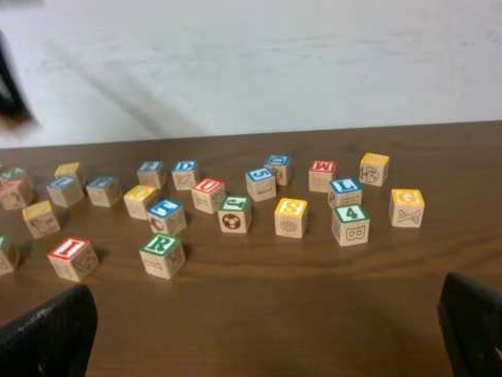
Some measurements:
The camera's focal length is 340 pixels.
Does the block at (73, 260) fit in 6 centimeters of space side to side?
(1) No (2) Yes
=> (2)
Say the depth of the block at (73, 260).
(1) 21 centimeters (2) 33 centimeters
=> (2)
